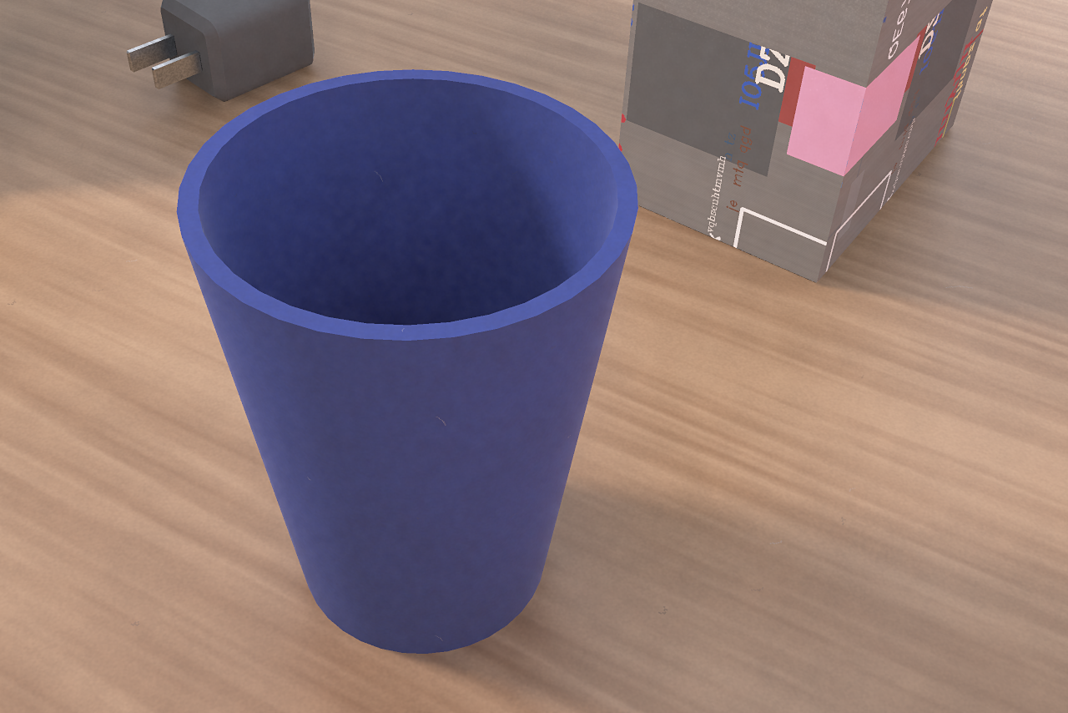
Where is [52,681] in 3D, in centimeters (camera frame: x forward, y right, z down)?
(21.8, -8.6, 5.8)

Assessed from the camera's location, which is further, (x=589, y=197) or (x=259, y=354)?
(x=589, y=197)

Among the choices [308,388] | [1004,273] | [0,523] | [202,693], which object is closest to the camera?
[308,388]

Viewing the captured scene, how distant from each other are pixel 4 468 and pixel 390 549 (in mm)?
104

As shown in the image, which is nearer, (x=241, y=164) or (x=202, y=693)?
(x=241, y=164)

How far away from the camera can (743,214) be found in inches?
12.14

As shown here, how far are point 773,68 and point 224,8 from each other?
16.2cm

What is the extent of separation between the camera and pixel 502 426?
0.582 feet

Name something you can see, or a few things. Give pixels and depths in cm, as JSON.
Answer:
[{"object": "charger", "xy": [228, 44], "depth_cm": 34.6}]

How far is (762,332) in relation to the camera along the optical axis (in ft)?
0.962

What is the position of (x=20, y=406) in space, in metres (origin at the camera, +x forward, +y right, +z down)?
(0.267, -0.113, 0.011)

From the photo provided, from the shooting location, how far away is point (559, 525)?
0.248 metres

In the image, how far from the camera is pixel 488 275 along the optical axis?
0.738 feet

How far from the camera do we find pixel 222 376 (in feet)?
0.905

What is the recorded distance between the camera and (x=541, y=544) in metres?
0.219

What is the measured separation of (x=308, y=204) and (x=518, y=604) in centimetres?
8.3

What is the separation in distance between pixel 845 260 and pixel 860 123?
0.048 m

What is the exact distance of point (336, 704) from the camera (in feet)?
0.711
